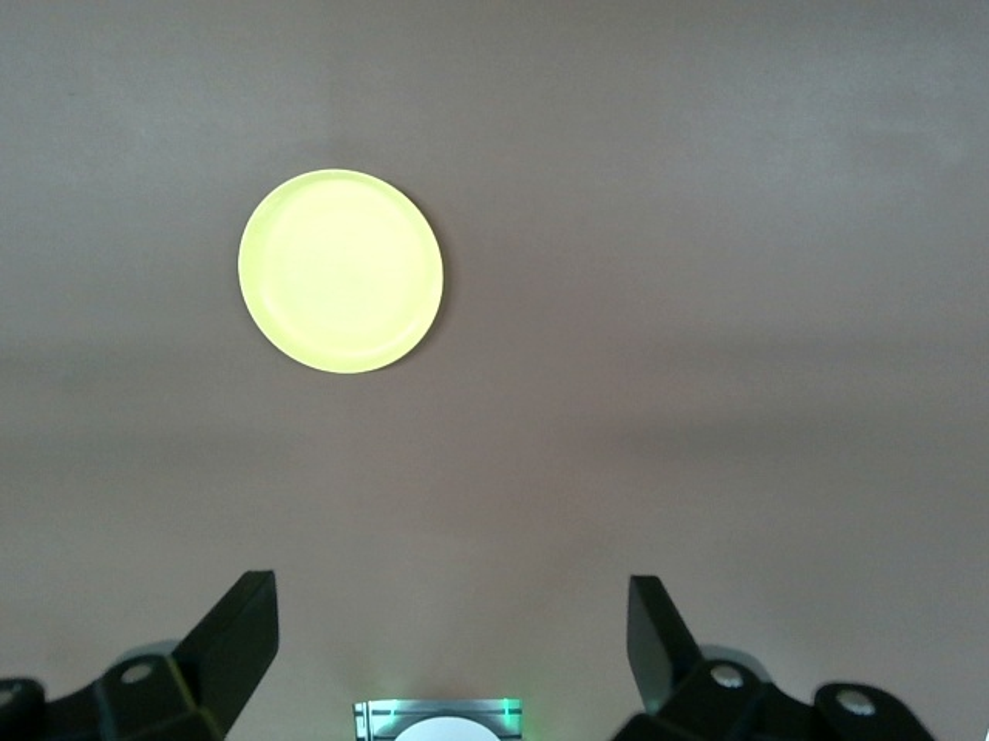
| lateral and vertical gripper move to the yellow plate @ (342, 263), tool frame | left: 5 inches; up: 5 inches |
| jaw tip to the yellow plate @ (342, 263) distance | 18 inches |
